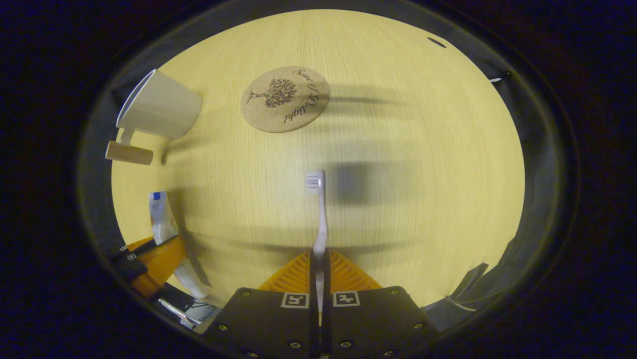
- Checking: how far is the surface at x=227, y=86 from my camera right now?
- It's roughly 13.9 centimeters from the lens.
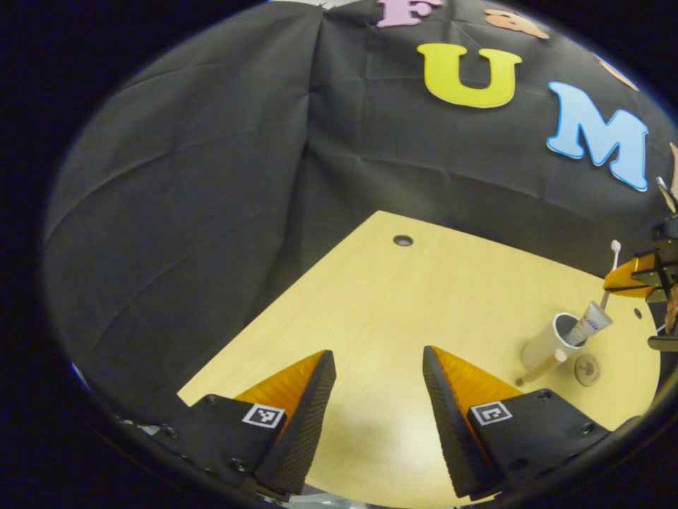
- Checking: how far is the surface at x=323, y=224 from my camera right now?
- It's roughly 104.8 centimeters from the lens.
